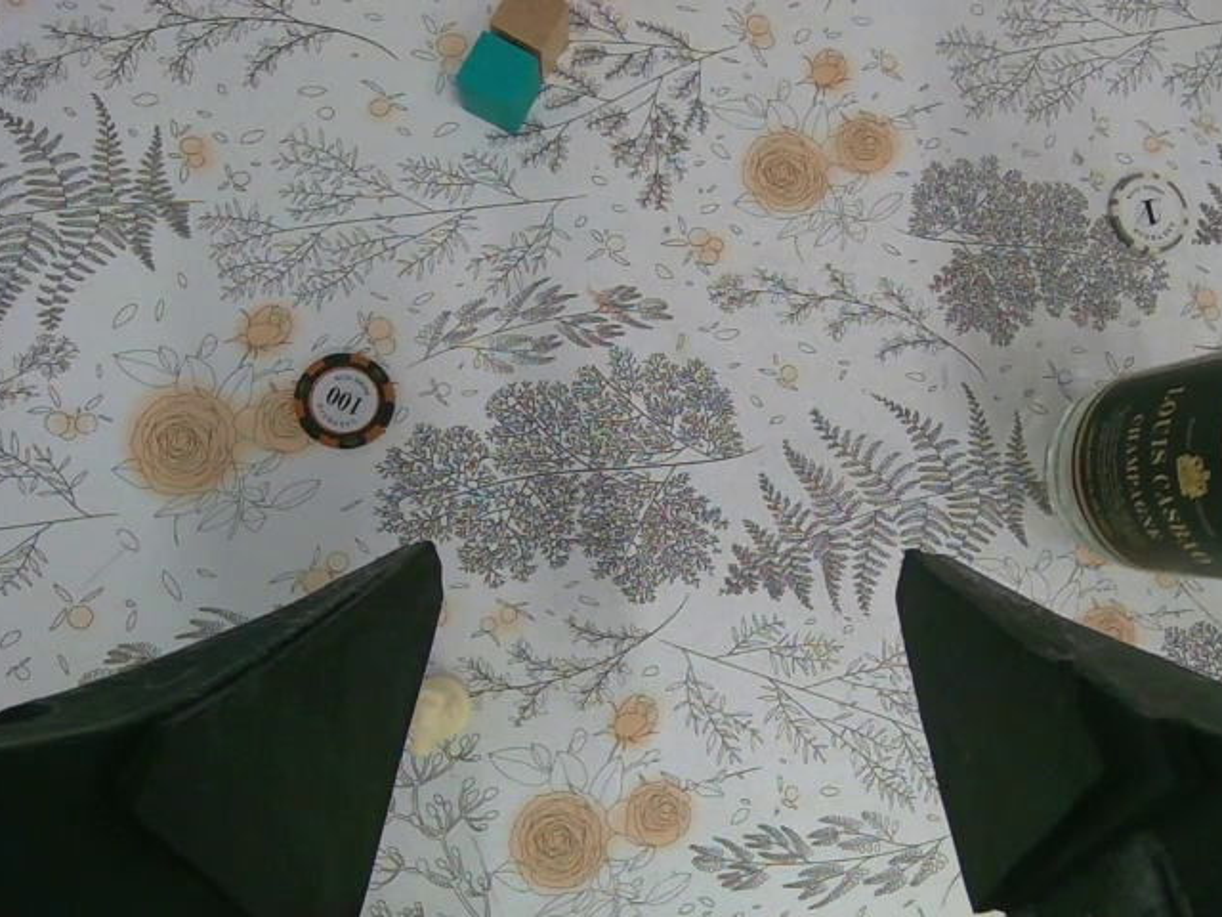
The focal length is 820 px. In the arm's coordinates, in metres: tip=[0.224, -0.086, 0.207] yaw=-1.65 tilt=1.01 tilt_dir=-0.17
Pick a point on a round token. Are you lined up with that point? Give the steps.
Round token: at (1144, 199)
Going straight down, the gripper lands at: (610, 572)
Error right in the image ≈ 0.252 m
Error up in the image ≈ 0.176 m
Image right, in the arm's axes = (cos(yaw), sin(yaw)) = (cos(-1.65), sin(-1.65)) = (-0.079, -0.997)
Image up, in the arm's axes = (-sin(yaw), cos(yaw)) = (0.997, -0.079)
Move = error right × image right + error up × image up = 0.252 × (-0.079, -0.997) + 0.176 × (0.997, -0.079) = (0.156, -0.265) m
Goal = tip + move = (0.224, -0.086) + (0.156, -0.265) = (0.380, -0.351) m
Length of the move = √(0.156² + (-0.265)²) = 0.308 m
Lined up (within 0.02 m)? 0.308 ≥ 0.02, so no
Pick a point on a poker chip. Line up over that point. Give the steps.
Poker chip: at (346, 390)
Going straight down, the gripper lands at: (610, 572)
Error right in the image ≈ -0.109 m
Error up in the image ≈ 0.073 m
Image right, in the arm's axes = (cos(yaw), sin(yaw)) = (cos(-1.65), sin(-1.65)) = (-0.079, -0.997)
Image up, in the arm's axes = (-sin(yaw), cos(yaw)) = (0.997, -0.079)
Move = error right × image right + error up × image up = -0.109 × (-0.079, -0.997) + 0.073 × (0.997, -0.079) = (0.081, 0.103) m
Goal = tip + move = (0.224, -0.086) + (0.081, 0.103) = (0.305, 0.017) m
Length of the move = √(0.081² + 0.103²) = 0.131 m
Lined up before the move (within 0.02 m)? 0.131 ≥ 0.02, so no
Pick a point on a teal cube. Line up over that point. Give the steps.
Teal cube: at (499, 77)
Going straight down, the gripper lands at: (610, 572)
Error right in the image ≈ -0.050 m
Error up in the image ≈ 0.200 m
Image right, in the arm's axes = (cos(yaw), sin(yaw)) = (cos(-1.65), sin(-1.65)) = (-0.079, -0.997)
Image up, in the arm's axes = (-sin(yaw), cos(yaw)) = (0.997, -0.079)
Move = error right × image right + error up × image up = -0.050 × (-0.079, -0.997) + 0.200 × (0.997, -0.079) = (0.203, 0.034) m
Goal = tip + move = (0.224, -0.086) + (0.203, 0.034) = (0.427, -0.052) m
Length of the move = √(0.203² + 0.034²) = 0.206 m
Lined up before the move (within 0.02 m)? 0.206 ≥ 0.02, so no
